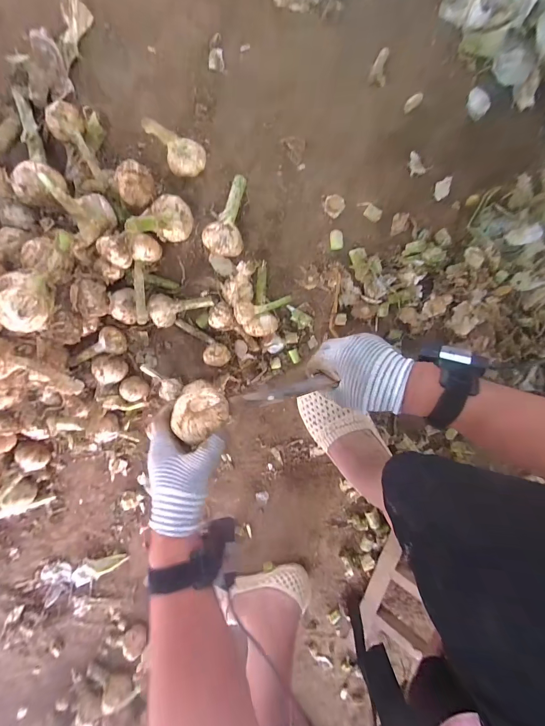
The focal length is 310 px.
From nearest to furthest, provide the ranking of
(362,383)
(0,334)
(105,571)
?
(362,383) → (0,334) → (105,571)

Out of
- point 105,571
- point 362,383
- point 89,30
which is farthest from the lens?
point 105,571

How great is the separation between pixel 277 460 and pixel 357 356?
0.292 metres

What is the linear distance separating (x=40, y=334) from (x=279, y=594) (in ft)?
1.817

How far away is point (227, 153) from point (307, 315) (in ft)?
0.883

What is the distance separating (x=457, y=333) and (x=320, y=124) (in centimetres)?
38.0

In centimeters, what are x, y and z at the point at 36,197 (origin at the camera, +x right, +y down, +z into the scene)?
(-33.8, -23.8, 43.8)

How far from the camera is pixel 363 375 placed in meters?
0.325

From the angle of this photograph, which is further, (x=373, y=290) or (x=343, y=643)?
(x=343, y=643)

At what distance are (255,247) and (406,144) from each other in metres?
0.267

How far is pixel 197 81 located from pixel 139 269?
0.939 ft

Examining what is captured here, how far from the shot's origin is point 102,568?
23.14 inches

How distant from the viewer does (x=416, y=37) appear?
1.409 feet

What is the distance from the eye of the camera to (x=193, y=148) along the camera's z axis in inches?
16.75

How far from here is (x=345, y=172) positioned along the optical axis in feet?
1.536

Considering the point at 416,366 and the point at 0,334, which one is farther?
the point at 0,334

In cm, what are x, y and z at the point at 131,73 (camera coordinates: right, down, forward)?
(-20.7, -42.6, 45.0)

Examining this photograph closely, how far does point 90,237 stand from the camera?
425mm

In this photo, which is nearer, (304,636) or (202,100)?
(202,100)

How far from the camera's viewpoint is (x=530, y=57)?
405 mm

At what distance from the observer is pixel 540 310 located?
17.74 inches

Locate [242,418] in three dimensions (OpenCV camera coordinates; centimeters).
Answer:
(-5.3, 9.7, 53.4)

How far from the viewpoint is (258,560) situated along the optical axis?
0.571m
